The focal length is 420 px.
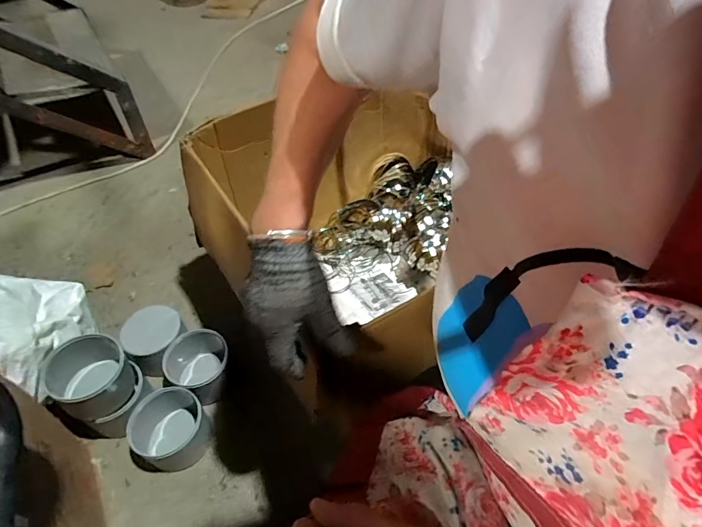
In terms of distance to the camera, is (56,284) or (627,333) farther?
(56,284)

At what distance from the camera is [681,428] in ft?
0.447

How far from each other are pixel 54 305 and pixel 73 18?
49.37 inches

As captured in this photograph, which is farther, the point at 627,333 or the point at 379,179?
the point at 379,179

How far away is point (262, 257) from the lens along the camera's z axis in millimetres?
368

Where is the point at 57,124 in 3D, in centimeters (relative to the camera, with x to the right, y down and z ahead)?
(-73.7, -35.0, 106.0)

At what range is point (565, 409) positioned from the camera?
0.160 metres

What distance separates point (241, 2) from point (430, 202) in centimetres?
175.7

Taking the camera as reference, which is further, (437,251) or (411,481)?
(437,251)

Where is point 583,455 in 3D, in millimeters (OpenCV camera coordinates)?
(93, 77, 169)

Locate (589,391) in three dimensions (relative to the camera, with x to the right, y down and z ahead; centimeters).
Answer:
(8.5, 4.6, 15.1)

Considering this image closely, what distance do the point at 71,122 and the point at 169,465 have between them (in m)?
0.900

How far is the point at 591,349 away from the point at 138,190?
3.979ft

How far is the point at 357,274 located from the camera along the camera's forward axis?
91.5 centimetres

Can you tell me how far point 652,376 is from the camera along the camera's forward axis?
0.454ft

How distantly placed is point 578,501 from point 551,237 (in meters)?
0.113

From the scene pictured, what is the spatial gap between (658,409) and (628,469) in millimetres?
31

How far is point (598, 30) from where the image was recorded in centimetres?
13.8

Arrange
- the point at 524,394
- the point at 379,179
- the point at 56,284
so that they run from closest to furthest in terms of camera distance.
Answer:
the point at 524,394 → the point at 56,284 → the point at 379,179

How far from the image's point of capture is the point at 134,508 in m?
0.625

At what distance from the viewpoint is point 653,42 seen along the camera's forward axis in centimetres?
12.4

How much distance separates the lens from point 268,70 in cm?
156.5

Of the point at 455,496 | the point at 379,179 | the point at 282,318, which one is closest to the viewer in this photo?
the point at 455,496
